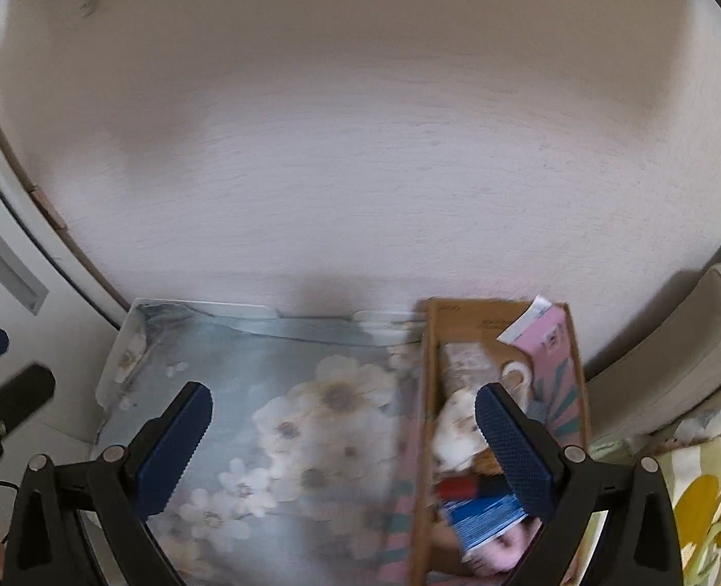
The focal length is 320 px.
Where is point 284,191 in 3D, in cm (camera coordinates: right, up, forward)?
(-5.5, 7.4, 21.8)

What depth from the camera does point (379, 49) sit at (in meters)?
0.133

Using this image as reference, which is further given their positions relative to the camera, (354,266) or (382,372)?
(382,372)

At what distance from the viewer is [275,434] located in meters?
0.329

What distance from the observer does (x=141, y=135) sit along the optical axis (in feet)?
0.556

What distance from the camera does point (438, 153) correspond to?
0.608ft

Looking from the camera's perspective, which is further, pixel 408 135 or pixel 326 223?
pixel 326 223

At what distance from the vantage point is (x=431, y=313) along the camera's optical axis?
1.058ft

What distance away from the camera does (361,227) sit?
0.244 m

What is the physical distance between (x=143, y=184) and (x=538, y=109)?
0.297 m

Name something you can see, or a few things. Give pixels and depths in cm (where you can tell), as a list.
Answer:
- cardboard box (428, 357)
- pink patterned sheet (558, 363): 30.8 cm
- blue-grey floral cloth (265, 417): 34.1 cm
- white plush toy (454, 423)
- beige cushion (676, 357)
- blue packet (482, 515)

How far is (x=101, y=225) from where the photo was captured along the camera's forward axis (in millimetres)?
242

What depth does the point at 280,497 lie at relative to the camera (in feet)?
0.937

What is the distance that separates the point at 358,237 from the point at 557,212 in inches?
6.51

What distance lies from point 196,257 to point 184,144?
12.8cm

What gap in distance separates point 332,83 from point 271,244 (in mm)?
151

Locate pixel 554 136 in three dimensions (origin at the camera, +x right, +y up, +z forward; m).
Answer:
(0.129, 0.101, 0.160)

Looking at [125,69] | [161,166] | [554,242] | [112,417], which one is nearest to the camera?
[125,69]
